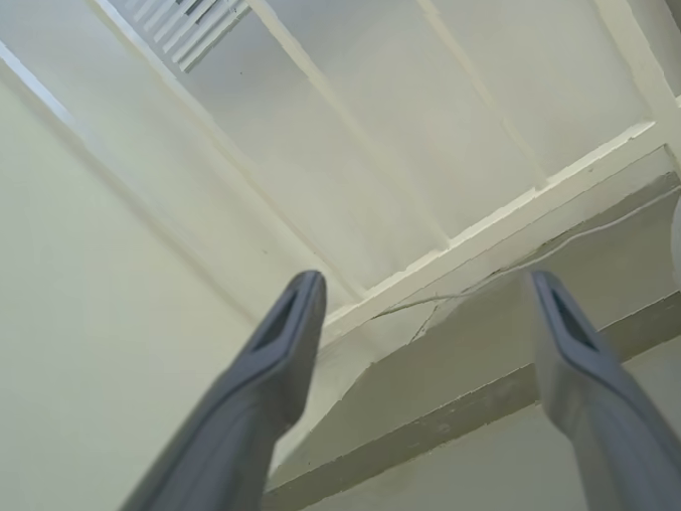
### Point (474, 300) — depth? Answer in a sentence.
The distance from the camera to point (474, 300) comes out to 103.6 centimetres.

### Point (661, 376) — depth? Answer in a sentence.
The distance from the camera to point (661, 376) comes out to 63.7 centimetres.

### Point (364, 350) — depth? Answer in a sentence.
The distance from the camera to point (364, 350) comes out to 113.8 centimetres.

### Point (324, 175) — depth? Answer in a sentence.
The distance from the camera to point (324, 175) comes out to 108.7 centimetres.

